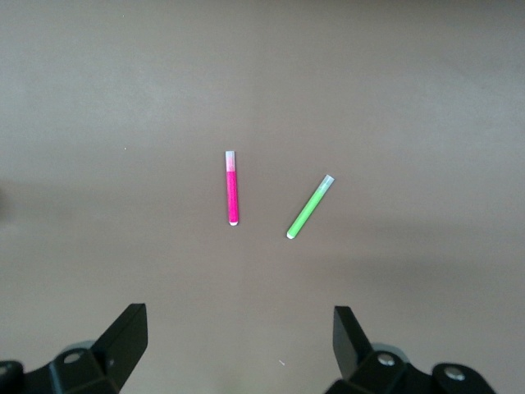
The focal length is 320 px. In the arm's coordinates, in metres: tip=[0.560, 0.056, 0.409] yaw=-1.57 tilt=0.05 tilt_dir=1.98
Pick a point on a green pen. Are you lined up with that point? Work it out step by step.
Green pen: pixel (317, 194)
Going straight down, the gripper lands at: (267, 200)
Error right in the picture ≈ 0.089 m
Error up in the picture ≈ 0.010 m
Picture right, in the arm's axes = (cos(yaw), sin(yaw)) = (cos(-1.57), sin(-1.57)) = (0.001, -1.000)
Picture up, in the arm's axes = (-sin(yaw), cos(yaw)) = (1.000, 0.001)
Move = error right · picture right + error up · picture up = 0.089 · (0.001, -1.000) + 0.010 · (1.000, 0.001) = (0.010, -0.089) m
Target = tip + move = (0.560, 0.056) + (0.010, -0.089) = (0.570, -0.033) m
Length of the move = √(0.010² + (-0.089)²) = 0.090 m
Lined up (within 0.02 m)? 0.090 ≥ 0.02, so no
